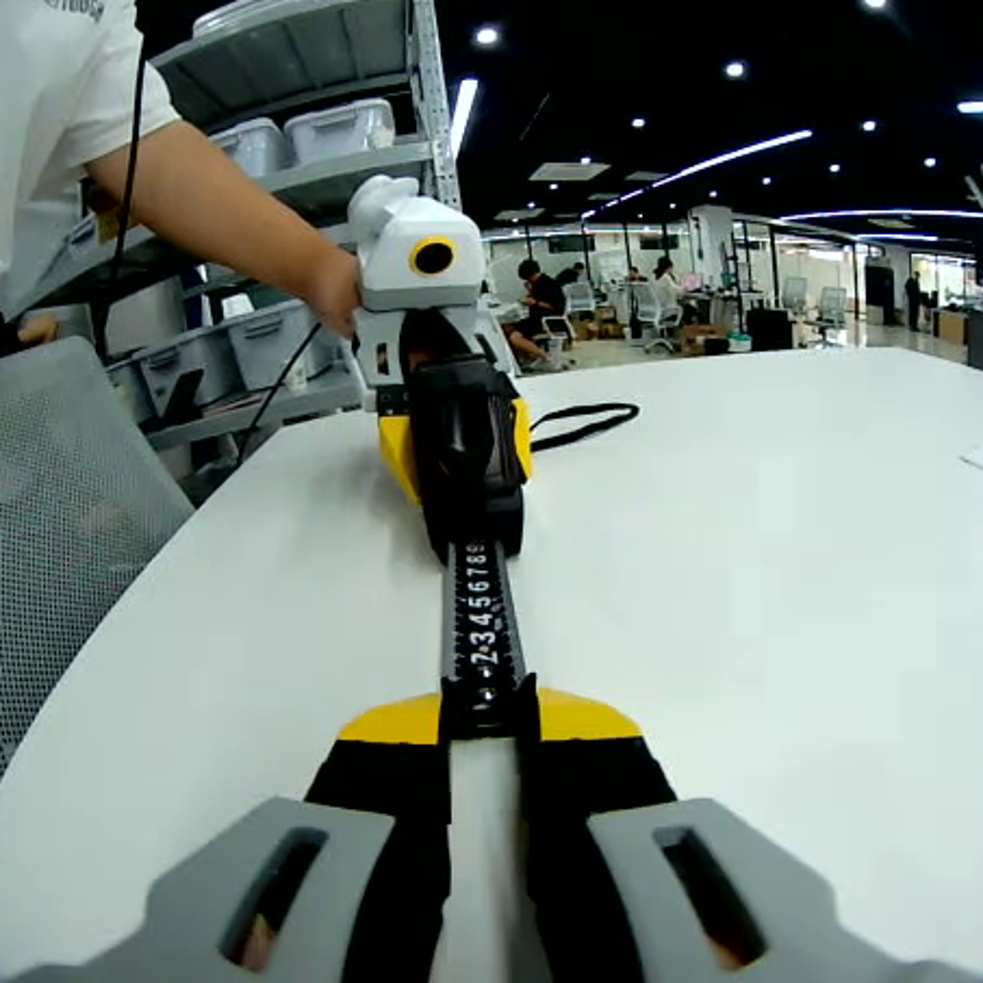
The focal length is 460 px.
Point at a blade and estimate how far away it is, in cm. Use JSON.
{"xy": [482, 658], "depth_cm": 12.8}
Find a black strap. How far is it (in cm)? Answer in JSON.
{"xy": [628, 413], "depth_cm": 37.3}
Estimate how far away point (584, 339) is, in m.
5.389
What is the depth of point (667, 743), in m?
0.102
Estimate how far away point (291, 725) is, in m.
0.121
